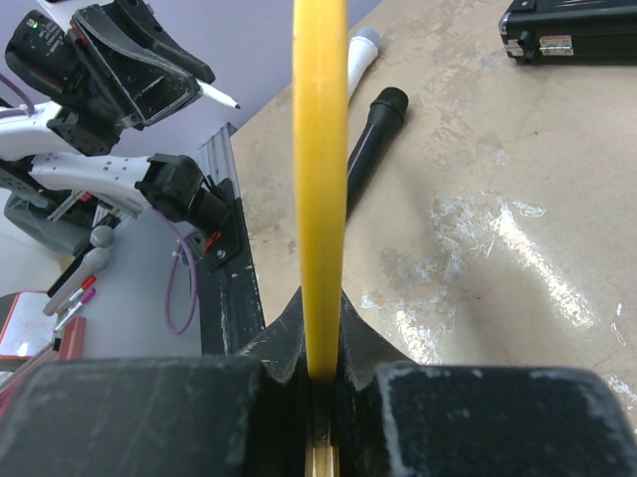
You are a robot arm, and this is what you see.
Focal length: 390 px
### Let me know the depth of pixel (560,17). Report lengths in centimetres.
37.9 centimetres

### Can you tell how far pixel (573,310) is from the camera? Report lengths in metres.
0.308 metres

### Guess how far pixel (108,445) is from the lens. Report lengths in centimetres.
3.0 centimetres

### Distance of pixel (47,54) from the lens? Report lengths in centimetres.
35.9 centimetres

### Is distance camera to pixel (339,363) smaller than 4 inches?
Yes

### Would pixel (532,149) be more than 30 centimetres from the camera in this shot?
Yes

